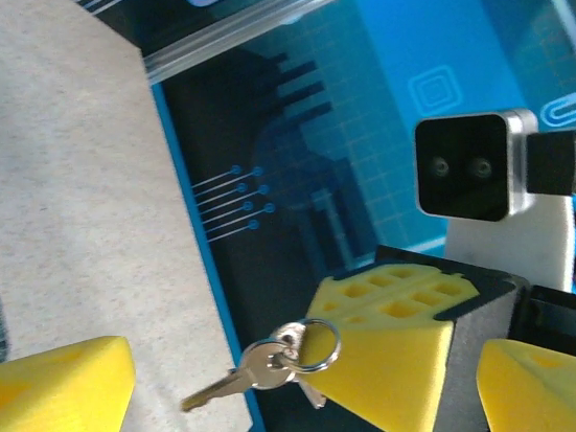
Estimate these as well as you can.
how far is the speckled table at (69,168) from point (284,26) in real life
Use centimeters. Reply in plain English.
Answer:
About 48.9 cm.
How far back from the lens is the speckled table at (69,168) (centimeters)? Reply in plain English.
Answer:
Looks like 47.7 cm.
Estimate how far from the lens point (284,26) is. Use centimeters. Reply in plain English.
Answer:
Depth: 76.7 cm.
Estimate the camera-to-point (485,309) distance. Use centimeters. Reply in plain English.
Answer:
The camera is 11.6 cm from point (485,309).
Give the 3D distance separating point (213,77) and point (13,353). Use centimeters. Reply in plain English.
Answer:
About 60.6 cm, straight-line.
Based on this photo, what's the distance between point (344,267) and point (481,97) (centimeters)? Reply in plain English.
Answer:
Straight line: 36.9 cm.
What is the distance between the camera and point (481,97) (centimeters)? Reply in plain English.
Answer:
66.9 cm from the camera.
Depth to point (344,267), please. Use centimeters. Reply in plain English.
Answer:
The depth is 71.3 cm.
